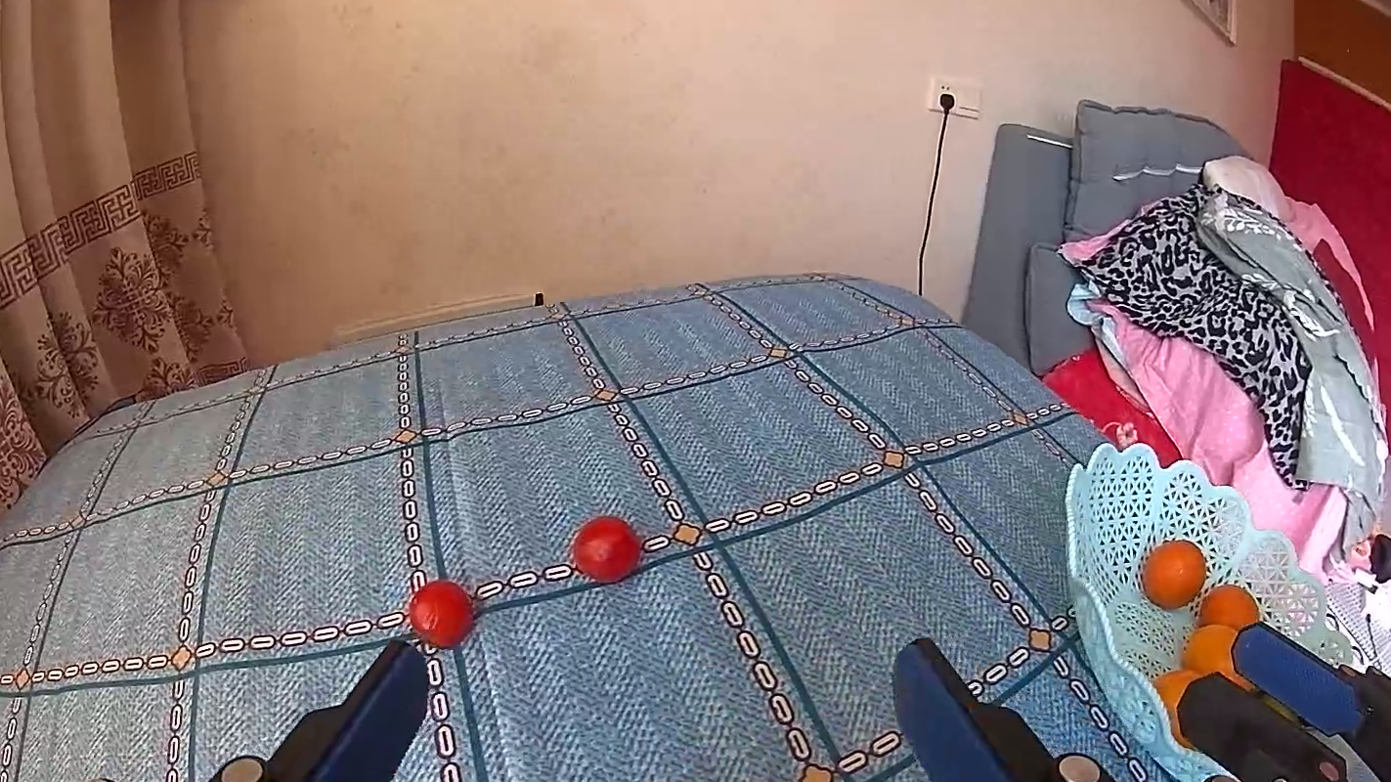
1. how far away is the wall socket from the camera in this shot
106.0 centimetres
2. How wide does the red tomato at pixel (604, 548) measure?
2.9 centimetres
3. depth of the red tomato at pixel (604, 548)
25.4 centimetres
